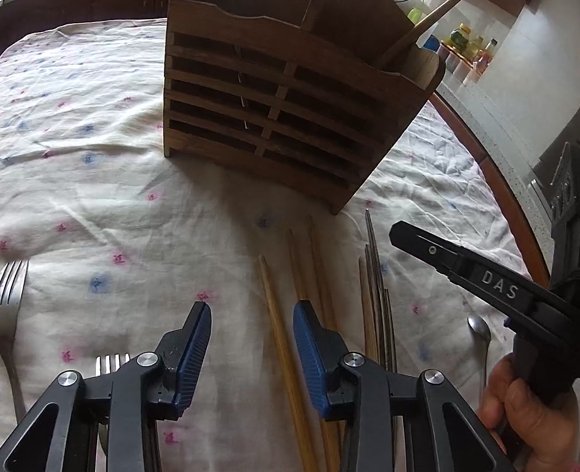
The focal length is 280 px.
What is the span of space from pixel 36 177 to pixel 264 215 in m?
0.173

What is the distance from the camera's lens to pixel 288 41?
0.113 metres

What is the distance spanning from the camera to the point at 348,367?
7.7 cm

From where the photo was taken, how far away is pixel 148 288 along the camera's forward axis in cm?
13.3

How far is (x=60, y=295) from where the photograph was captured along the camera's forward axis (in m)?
0.108

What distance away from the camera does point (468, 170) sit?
15.00 inches

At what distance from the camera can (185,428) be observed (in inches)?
4.07

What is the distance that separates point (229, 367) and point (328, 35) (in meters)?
0.211

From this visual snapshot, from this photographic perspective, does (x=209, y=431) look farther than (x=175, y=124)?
No

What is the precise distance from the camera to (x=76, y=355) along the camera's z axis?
0.098m

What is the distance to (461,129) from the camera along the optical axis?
49.9 cm

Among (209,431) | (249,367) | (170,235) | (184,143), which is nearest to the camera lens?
(209,431)

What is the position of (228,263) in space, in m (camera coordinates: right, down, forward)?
(-0.036, 0.016, 0.158)

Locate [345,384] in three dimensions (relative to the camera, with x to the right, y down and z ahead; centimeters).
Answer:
(1.9, 4.5, 7.5)

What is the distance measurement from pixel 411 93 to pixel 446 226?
188mm

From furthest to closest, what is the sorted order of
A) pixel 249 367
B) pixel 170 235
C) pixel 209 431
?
1. pixel 170 235
2. pixel 249 367
3. pixel 209 431

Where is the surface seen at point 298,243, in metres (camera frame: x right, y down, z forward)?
(0.005, 0.005, 0.184)

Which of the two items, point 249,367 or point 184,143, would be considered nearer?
point 249,367

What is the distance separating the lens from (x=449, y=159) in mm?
372

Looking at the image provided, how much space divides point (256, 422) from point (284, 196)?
0.487ft

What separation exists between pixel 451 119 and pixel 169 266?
65.0cm

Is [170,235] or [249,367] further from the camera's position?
[170,235]

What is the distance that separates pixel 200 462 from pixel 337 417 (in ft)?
0.276
